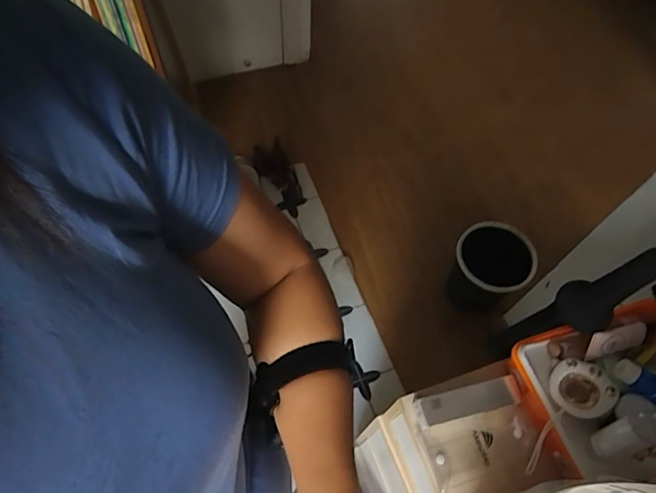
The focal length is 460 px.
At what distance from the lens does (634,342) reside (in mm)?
654

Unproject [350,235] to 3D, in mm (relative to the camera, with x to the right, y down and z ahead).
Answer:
(84, -42, 1753)

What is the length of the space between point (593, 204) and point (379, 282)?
91.2 centimetres

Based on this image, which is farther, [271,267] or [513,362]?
[513,362]

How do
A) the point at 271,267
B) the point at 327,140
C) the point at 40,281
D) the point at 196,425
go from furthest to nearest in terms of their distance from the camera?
the point at 327,140
the point at 271,267
the point at 196,425
the point at 40,281

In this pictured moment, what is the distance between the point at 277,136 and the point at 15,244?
73.99 inches

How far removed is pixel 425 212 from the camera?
1.82 m

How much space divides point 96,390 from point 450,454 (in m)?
0.57

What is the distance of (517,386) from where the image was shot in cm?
64.9

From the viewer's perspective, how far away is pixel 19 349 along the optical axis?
164 millimetres

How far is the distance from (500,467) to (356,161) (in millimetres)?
1453

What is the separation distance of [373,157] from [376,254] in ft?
1.44

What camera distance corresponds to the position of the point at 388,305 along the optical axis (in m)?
1.61

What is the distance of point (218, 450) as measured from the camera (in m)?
0.24

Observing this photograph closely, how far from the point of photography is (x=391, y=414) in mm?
751

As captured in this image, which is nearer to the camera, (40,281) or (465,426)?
(40,281)

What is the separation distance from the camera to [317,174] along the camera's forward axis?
185.6 centimetres

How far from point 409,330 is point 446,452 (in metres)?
0.89

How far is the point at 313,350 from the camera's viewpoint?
13.70 inches

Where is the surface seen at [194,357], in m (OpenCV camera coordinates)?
(-0.068, 0.056, 0.227)

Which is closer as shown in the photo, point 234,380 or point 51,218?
point 51,218

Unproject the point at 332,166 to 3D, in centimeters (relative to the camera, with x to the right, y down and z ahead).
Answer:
(1.8, -32.2, 188.9)

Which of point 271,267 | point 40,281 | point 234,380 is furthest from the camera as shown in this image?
point 271,267
